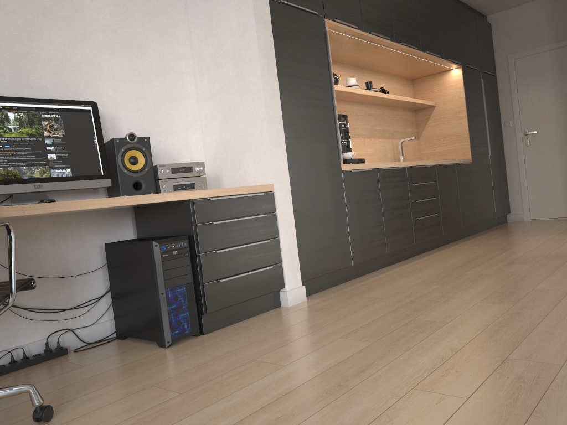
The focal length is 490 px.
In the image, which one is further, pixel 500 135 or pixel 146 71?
pixel 500 135

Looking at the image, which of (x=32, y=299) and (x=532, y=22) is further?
(x=532, y=22)

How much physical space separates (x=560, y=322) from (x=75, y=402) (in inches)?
77.7

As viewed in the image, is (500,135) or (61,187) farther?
(500,135)

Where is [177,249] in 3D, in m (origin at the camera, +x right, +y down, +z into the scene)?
(-0.53, 0.19, 2.44)

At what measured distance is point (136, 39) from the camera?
3.00 meters

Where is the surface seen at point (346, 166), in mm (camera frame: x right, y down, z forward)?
(462, -333, 3582)

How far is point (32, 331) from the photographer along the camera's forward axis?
243 cm

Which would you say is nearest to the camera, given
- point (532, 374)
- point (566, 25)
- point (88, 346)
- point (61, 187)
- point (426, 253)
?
point (532, 374)

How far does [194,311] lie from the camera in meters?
2.49

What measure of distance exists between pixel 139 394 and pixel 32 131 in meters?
1.37

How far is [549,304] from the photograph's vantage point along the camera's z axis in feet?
7.76

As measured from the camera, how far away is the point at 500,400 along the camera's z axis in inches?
56.3

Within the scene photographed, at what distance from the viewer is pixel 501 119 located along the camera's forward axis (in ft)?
21.0

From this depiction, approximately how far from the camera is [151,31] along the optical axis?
309 cm

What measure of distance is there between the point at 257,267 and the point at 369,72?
3.06 meters

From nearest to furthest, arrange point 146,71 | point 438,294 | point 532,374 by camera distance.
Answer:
1. point 532,374
2. point 438,294
3. point 146,71

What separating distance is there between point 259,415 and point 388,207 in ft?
8.99

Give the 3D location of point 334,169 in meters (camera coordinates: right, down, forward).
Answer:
(0.36, -0.30, 3.46)

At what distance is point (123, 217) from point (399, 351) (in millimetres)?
1739

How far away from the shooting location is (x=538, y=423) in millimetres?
1275

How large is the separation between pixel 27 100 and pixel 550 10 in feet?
19.7

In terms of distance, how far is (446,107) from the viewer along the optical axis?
18.4 feet
